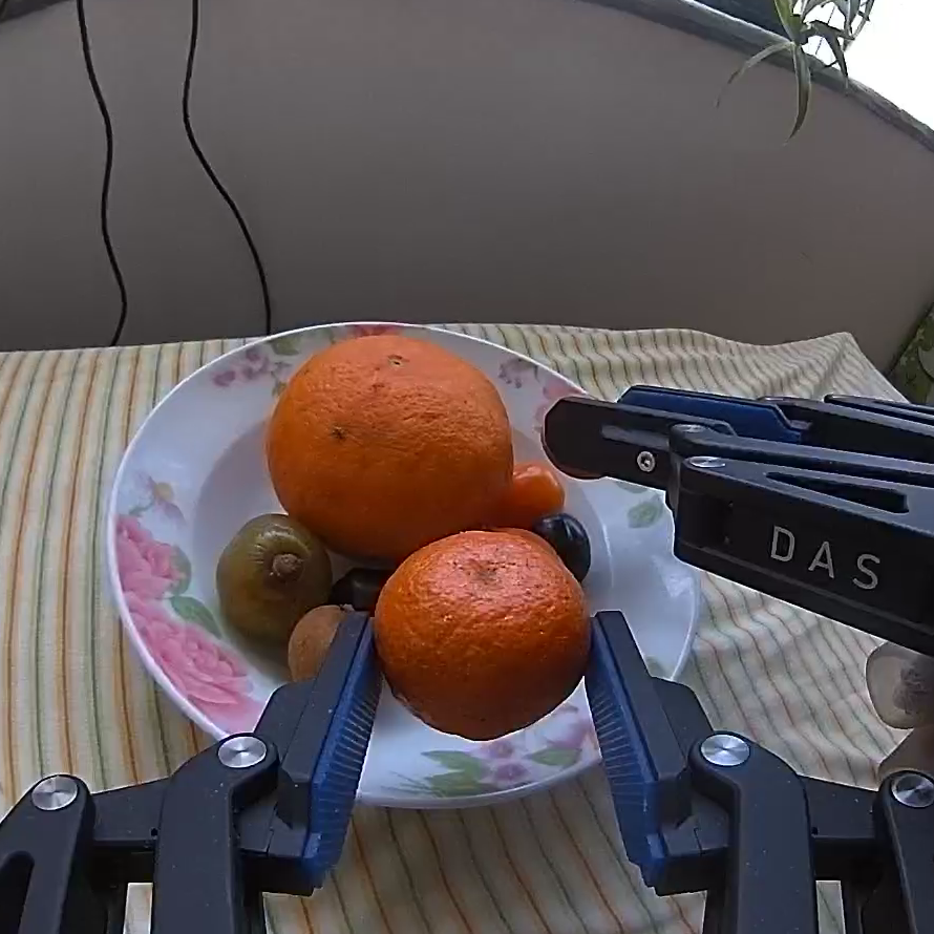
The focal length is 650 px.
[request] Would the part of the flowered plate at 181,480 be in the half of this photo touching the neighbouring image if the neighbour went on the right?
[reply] no
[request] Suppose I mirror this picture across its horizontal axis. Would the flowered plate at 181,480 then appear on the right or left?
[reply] left
